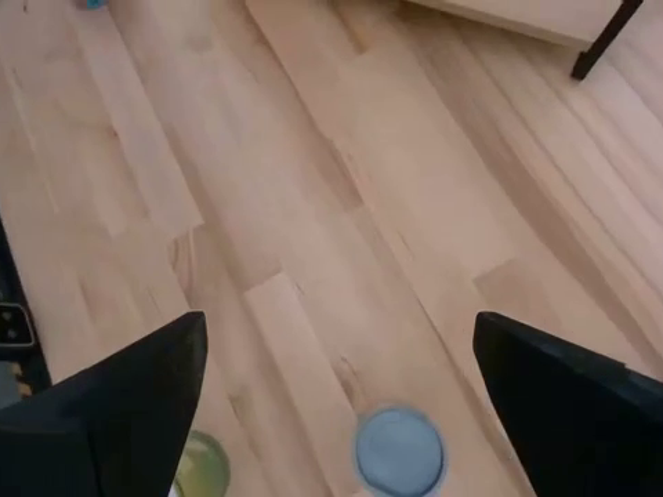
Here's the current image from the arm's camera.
The z-distance from the camera to the spot at [622, 355] is 364 mm.
Measured in 3D, the distance from the blue-topped can at [399, 446] to the spot at [300, 47] is 380 mm.
The distance from the camera to the blue-topped can at [399, 446] is 312 mm.
Checking the spot at [369, 290] against the spot at [488, 376], the farther from the camera turns out to be the spot at [369, 290].
